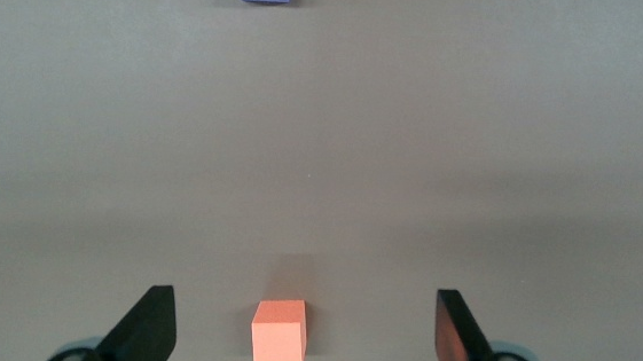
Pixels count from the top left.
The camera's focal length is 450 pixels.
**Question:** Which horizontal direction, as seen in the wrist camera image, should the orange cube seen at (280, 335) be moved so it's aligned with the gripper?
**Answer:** right

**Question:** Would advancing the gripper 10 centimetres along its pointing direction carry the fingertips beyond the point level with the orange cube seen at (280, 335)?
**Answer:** no

